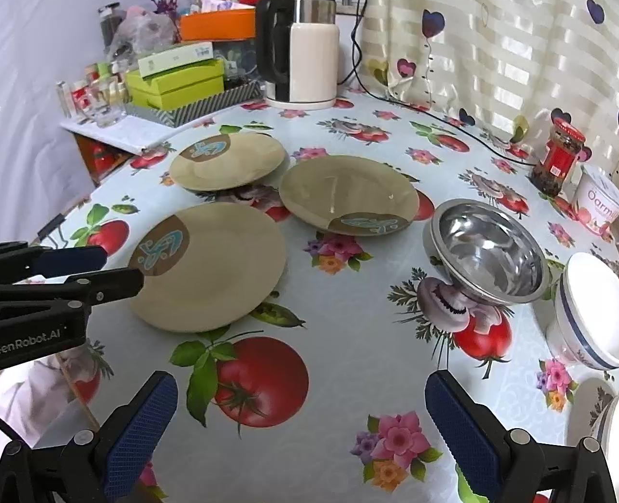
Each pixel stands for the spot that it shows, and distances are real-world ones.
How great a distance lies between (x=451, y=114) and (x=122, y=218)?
658 mm

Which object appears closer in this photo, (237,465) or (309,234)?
(237,465)

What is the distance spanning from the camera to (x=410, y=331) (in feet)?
0.714

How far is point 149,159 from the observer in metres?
0.404

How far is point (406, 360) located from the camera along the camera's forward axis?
0.201 metres

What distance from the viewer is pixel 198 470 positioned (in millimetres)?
140

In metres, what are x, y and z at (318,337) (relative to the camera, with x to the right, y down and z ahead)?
(0.007, 0.064, 0.212)

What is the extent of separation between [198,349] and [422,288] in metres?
0.192

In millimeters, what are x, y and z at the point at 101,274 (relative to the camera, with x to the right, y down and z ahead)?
(-115, 9, 135)

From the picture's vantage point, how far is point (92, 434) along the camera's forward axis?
5.5 centimetres

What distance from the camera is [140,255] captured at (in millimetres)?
250

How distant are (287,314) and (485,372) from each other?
0.167 meters

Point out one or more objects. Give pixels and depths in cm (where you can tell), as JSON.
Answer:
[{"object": "red-lidded jar", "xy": [559, 157]}, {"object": "steel bowl", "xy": [487, 253], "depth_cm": 26.9}, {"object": "yoghurt tub", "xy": [603, 200]}]

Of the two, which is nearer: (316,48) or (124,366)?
(124,366)

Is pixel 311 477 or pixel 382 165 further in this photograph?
pixel 382 165

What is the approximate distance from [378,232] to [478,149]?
38.2 centimetres

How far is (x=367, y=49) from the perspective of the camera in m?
0.534

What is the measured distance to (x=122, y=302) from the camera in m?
0.226
